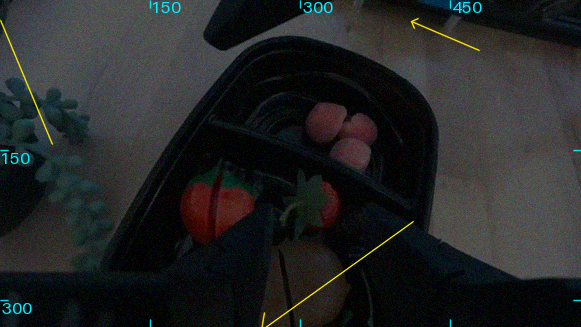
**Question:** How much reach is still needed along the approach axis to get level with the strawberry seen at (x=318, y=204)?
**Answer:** 6.6 cm.

